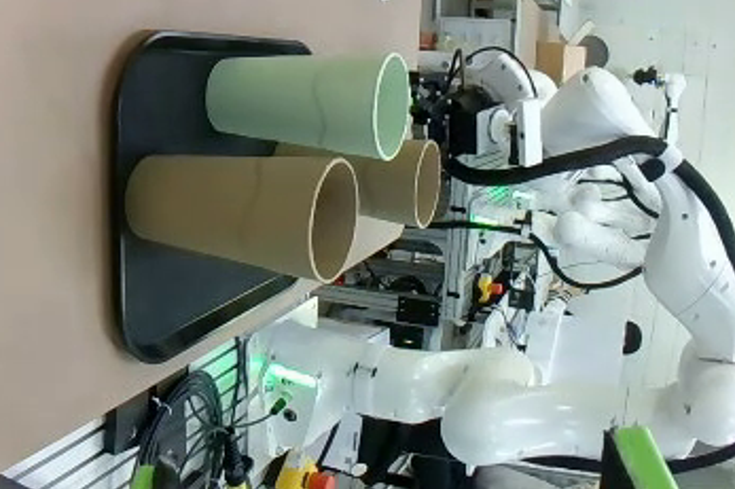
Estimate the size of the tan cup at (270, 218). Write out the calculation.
Physical span: about 17.0 cm
Endpoints: (128, 218), (356, 218)
Span in pixels = 356 - 128 = 228 px
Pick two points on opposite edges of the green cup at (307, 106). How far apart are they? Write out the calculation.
Physical span: about 17.2 cm
Endpoints: (206, 106), (407, 106)
Span in pixels = 407 - 206 = 201 px
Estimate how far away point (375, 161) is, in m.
0.732
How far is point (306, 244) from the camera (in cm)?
49.3
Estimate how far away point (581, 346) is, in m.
2.637
